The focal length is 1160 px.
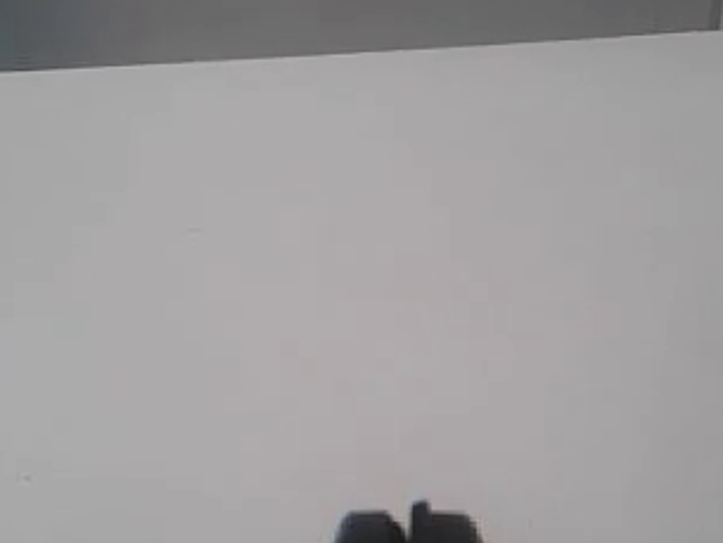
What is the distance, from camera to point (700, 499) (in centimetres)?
38.7

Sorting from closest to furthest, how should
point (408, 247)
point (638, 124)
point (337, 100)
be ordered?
point (408, 247) < point (638, 124) < point (337, 100)

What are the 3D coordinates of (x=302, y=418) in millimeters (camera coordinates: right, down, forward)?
(-22, 56, 440)

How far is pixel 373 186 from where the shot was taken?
0.600 metres

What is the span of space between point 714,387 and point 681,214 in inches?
5.39

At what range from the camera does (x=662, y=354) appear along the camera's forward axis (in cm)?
45.7

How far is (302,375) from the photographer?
0.464 m

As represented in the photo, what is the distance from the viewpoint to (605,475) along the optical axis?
1.314 ft

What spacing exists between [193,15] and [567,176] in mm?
489

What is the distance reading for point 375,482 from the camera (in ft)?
1.334

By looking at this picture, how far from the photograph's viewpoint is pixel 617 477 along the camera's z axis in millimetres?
399

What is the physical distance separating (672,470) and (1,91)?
52.0 cm

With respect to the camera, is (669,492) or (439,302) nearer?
(669,492)

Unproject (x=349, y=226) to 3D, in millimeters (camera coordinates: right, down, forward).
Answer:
(-6, -22, 565)

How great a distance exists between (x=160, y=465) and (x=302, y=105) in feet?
1.070

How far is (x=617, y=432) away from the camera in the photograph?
1.376 feet

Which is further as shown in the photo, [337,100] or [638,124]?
[337,100]

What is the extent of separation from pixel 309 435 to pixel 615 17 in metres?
0.644

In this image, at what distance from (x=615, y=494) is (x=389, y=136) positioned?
30.9cm

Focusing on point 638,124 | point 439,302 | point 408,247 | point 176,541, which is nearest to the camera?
point 176,541

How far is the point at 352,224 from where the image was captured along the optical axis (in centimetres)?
56.7

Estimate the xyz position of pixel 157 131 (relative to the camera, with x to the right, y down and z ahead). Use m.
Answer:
(-0.118, -0.081, 0.680)
